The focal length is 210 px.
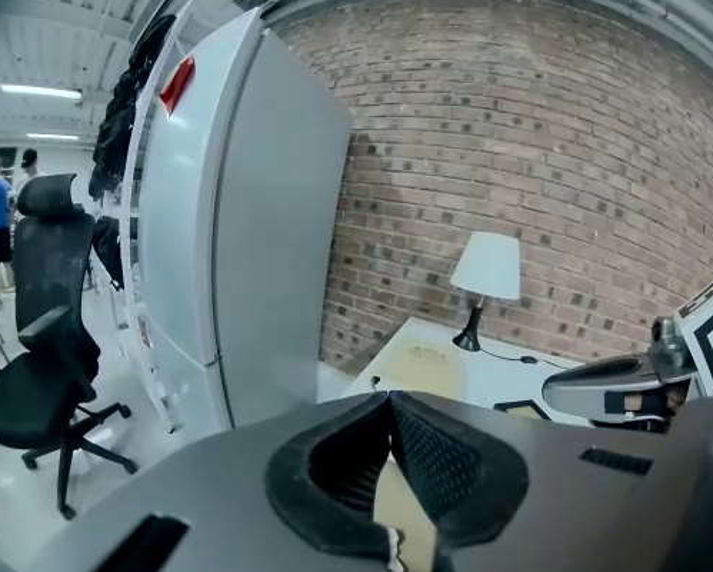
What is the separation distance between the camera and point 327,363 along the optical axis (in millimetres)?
1062

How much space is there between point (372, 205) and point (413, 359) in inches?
24.61

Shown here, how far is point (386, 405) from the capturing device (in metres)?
0.095

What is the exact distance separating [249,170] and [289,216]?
179 mm

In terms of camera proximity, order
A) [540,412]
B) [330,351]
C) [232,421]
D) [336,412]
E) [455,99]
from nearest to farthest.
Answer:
[336,412], [540,412], [232,421], [455,99], [330,351]

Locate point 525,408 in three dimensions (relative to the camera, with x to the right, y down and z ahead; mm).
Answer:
(340, 255, 327)

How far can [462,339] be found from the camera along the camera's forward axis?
0.618 m

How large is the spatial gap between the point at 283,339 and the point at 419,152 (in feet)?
2.728

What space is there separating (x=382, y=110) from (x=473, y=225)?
602 millimetres

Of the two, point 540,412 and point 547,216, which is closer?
point 540,412

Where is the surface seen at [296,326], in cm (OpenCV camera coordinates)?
(-21.5, 14.4, 75.9)

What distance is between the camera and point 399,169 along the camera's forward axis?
0.760 meters

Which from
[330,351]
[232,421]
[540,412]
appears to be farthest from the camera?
[330,351]

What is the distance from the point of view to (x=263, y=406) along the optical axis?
662 mm

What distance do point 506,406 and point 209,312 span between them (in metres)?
0.671

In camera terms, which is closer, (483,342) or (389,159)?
(483,342)

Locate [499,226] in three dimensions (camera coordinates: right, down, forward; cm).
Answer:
(48.6, -20.9, 63.3)

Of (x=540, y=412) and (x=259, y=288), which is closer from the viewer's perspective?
(x=540, y=412)

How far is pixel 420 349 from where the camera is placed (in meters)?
0.478

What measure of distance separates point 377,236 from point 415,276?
21.6 cm

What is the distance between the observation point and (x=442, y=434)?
0.064m

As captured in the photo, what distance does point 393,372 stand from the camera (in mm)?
391

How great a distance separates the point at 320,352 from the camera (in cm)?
106.7
